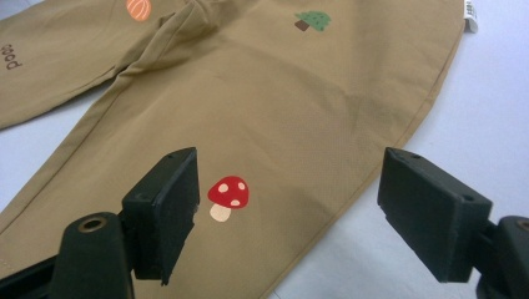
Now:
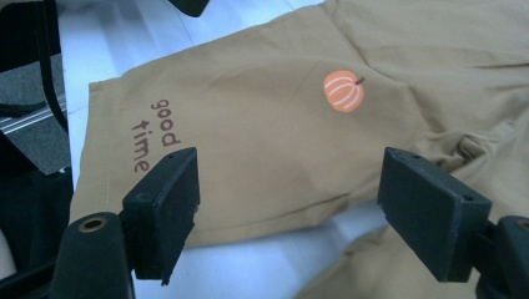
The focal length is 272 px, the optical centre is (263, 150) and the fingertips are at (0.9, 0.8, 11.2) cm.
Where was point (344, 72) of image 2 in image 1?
out of view
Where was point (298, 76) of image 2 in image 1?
[108, 5]
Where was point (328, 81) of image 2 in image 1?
[129, 2]
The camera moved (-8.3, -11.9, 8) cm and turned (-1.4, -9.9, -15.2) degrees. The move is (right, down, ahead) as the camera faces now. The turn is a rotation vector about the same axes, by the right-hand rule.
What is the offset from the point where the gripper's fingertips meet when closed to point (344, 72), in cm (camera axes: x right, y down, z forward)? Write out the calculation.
Match in image 1: out of view, so can't triangulate
Depth by eye ≈ 17.6 cm
Right of the camera = (x − centre x) × depth / focal length = (344 − 263) × 17.6 / 272 = 5.2 cm
Down from the camera = (y − centre y) × depth / focal length = (72 − 150) × 17.6 / 272 = -5.0 cm
From the fingertips = (right, down, depth) − fingertips = (5.2, -5.0, 17.6) − (0.9, 0.8, 11.2) = (4.3, -5.8, 6.4) cm
Is that point where the fingertips would close? no
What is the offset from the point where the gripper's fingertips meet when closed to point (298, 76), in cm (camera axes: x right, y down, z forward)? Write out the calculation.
Match in image 1: (108, 5)
Lens distortion: small
Without the rotation = (108, 5) rotated by (1.4, 9.9, 15.2) degrees = (204, -22)
Disparity in y = -22 − 76 = -98 px
Pixels from centre = -22 − 150 = -172 px
Depth = (focal length × move down − pixels from centre × move ahead) / disparity = (272 × (-11.9) − (-172) × 8) / (-98) = (-3236.8 − (-1376)) / (-98) = -1860.8 / (-98) = 19.0 cm
Right of the camera = (x − centre x) × depth / focal length = (298 − 263) × 19.0 / 272 = 2.4 cm
Down from the camera = (y − centre y) × depth / focal length = (76 − 150) × 19.0 / 272 = -5.2 cm
From the fingertips = (right, down, depth) − fingertips = (2.4, -5.2, 19.0) − (0.9, 0.8, 11.2) = (1.5, -6.0, 7.8) cm
Is that point where the fingertips would close? no
